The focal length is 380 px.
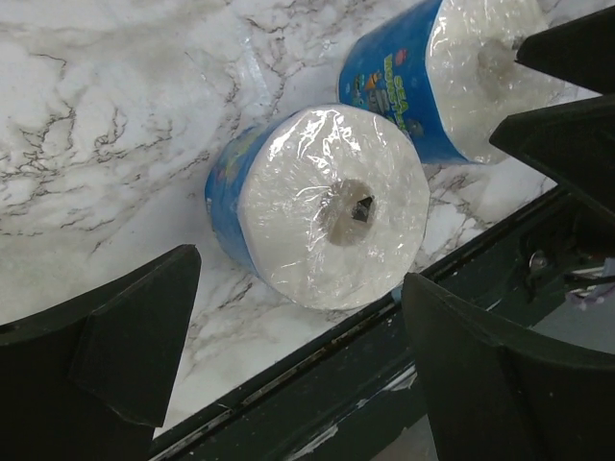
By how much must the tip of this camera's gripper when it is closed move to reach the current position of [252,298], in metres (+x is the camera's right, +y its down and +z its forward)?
(-0.038, 0.030, 0.142)

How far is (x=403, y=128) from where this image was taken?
247 millimetres

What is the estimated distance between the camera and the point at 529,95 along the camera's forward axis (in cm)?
23.8

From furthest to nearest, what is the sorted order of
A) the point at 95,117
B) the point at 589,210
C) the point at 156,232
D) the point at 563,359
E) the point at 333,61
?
the point at 589,210 > the point at 333,61 > the point at 156,232 > the point at 95,117 > the point at 563,359

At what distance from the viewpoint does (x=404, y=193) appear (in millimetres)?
209

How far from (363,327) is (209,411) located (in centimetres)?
14.9

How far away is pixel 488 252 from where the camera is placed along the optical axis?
399 millimetres

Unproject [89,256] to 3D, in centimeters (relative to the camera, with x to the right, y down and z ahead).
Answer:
(-14.1, 1.4, 23.8)

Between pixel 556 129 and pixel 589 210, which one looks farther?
pixel 589 210

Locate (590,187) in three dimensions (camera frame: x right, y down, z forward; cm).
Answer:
(11.2, -1.9, 14.8)

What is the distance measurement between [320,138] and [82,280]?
0.583 ft

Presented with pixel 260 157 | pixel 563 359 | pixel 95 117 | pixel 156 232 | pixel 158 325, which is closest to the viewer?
pixel 563 359

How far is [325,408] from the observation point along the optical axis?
336 millimetres

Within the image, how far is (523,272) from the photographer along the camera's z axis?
0.426 metres

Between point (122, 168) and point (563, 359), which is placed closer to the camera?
point (563, 359)

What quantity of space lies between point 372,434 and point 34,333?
0.354 m

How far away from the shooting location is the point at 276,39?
27.0cm

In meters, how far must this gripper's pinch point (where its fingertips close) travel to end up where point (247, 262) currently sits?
0.060

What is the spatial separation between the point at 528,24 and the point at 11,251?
34.2 centimetres

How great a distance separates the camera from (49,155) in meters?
0.221

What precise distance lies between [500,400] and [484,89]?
8.11 inches

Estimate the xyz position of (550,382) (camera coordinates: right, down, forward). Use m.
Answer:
(0.036, 0.022, 0.056)

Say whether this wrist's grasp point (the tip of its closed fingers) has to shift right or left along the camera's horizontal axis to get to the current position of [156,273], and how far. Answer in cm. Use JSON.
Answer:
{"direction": "left", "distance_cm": 4.3}

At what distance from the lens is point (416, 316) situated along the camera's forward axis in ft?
0.411

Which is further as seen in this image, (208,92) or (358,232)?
(208,92)

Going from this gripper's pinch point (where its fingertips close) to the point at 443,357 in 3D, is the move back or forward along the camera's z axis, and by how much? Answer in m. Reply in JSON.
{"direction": "back", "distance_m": 0.049}

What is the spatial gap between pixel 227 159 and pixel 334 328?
0.180 meters
